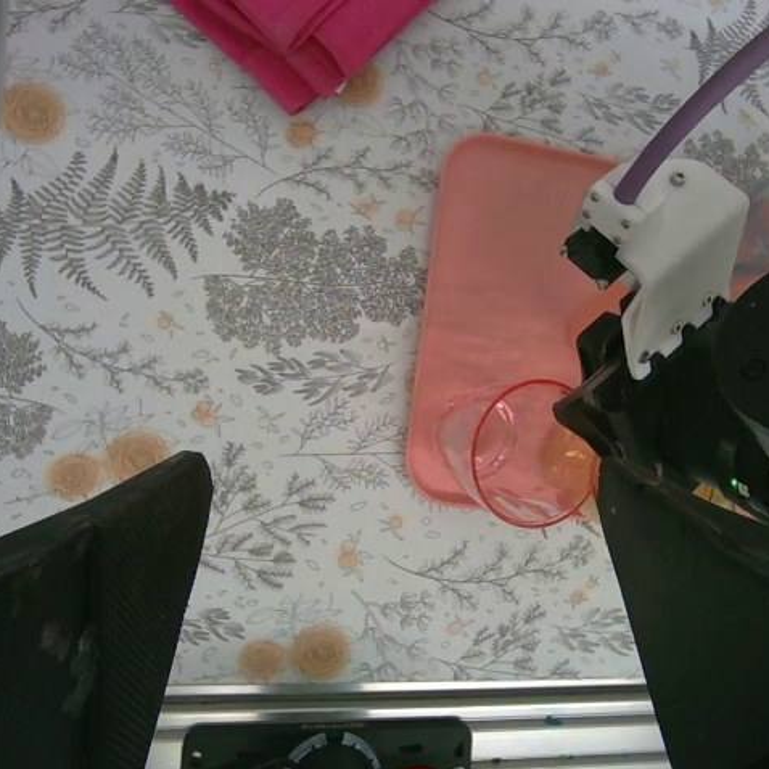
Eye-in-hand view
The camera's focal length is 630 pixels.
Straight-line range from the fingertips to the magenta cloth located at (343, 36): 361 mm.
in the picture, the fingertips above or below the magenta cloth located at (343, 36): Below.
